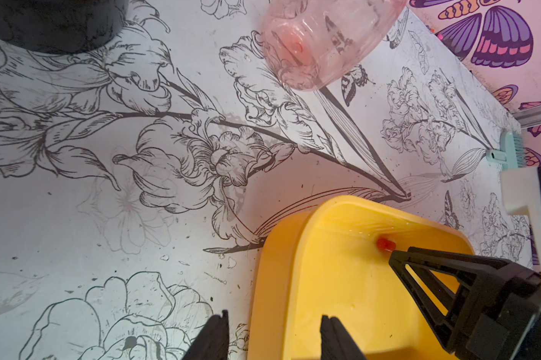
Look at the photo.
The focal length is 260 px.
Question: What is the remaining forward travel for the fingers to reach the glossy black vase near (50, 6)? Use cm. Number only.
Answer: 8.3

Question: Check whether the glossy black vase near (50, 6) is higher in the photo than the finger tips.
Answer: yes

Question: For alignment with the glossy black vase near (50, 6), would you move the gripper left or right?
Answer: left

